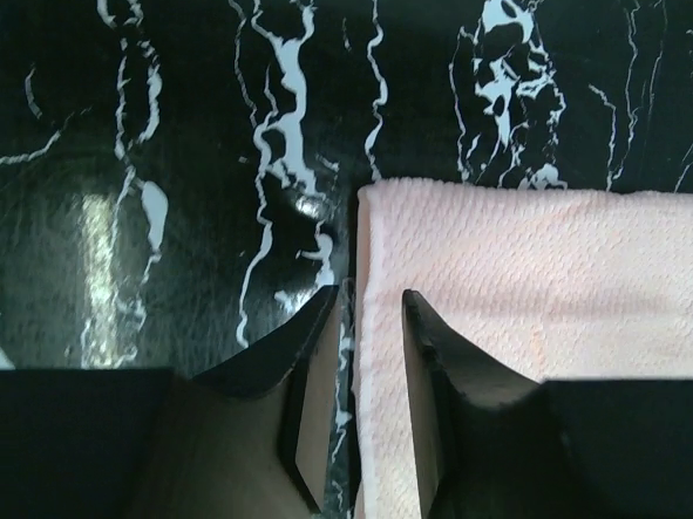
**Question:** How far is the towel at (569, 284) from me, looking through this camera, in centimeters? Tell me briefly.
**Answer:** 23.8 cm or so.

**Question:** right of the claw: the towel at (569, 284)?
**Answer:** yes

